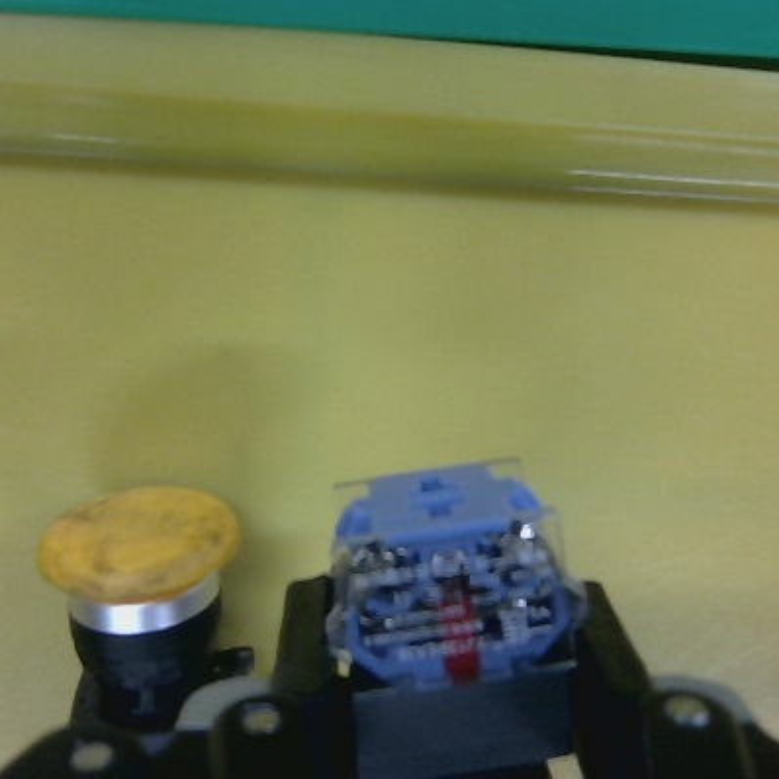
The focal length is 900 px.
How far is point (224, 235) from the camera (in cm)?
19.5
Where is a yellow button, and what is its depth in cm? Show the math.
Position in the image: (137, 545)
Opposite edges: (39, 552), (238, 538)
Span in the image = √((238 - 39)² + (552 - 538)²) = 199 px
Real span ≈ 3.8 cm
Depth = focal length × real span / span in the image = 900 × 3.8 / 199 = 17.2 cm
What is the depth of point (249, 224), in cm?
19.5
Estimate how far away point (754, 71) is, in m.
0.188
